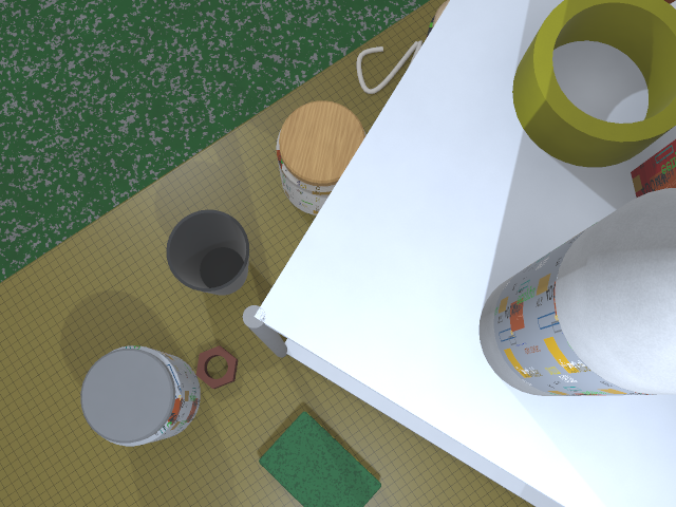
What's the depth to the cup at (209, 252)? (in inches)
31.3 in
What's the z-distance of the spot at (311, 138) from the camera? (in inches)
27.6 in
For this photo, is the spot at (80, 95) or the nut at (204, 363) closer to the camera?
the nut at (204, 363)
distance camera the spot at (120, 117)
(in inches)
65.1 in
What is the Euclidean distance between the nut at (204, 363) and the cup at (209, 252)? (in inches)
4.8 in
